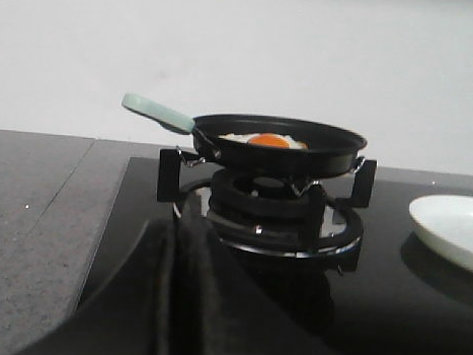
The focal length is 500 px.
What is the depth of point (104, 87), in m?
0.73
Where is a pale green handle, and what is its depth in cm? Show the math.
Pixel: (158, 112)
Edge pixels: (122, 98), (193, 129)
Apparent size = √((193 - 122)² + (129 - 98)²) = 77 px
True size ≈ 6.5 cm
Distance from the camera = focal length · true size / apparent size = 500 · 6.5 / 77 = 42.2 cm
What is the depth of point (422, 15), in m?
0.70
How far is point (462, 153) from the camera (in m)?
0.76
